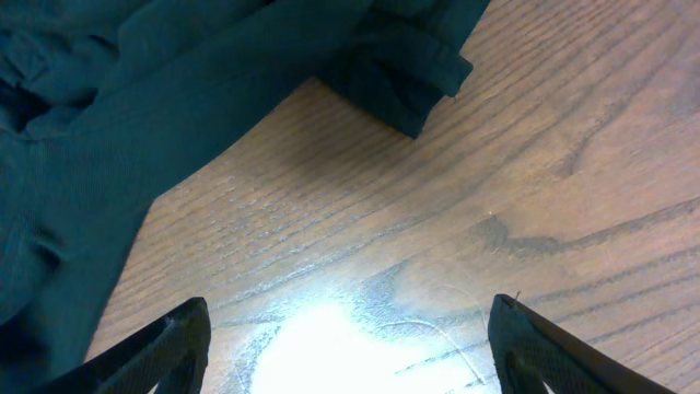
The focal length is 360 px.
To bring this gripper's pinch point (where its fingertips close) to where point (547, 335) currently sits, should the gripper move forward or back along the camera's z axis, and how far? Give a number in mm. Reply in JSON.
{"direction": "back", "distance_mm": 25}

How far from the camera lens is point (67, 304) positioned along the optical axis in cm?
20.4

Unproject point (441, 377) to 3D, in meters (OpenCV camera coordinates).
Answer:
(0.052, 0.100, 0.193)

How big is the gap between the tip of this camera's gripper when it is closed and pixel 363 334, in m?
0.110

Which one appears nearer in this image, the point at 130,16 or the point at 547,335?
the point at 547,335

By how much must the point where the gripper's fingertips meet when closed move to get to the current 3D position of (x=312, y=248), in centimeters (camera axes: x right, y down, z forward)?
(-1.9, -0.5, 10.3)

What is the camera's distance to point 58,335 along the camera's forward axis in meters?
0.204

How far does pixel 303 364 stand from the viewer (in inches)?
7.76

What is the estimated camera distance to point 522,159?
193 millimetres

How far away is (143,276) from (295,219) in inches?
3.70

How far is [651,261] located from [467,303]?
0.330 ft

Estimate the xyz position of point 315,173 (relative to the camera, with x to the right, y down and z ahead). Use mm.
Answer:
(-17, -12, 198)

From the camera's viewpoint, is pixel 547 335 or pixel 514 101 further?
pixel 514 101

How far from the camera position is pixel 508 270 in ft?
0.631

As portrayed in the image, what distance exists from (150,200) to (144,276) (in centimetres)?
4.3

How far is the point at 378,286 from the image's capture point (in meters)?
0.196

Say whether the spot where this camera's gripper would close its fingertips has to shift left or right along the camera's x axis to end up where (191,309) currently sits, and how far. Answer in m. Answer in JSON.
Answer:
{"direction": "left", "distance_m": 0.038}

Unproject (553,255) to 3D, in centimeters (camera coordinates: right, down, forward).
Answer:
(11.2, 3.3, 19.1)

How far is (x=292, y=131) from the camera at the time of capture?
19.9 centimetres

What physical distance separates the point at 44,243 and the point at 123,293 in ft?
0.179

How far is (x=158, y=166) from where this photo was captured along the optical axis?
7.91 inches

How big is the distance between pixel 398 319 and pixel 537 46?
0.168 m

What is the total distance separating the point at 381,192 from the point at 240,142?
0.276ft

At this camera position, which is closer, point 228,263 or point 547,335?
point 547,335

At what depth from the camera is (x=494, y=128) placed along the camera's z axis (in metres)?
0.194
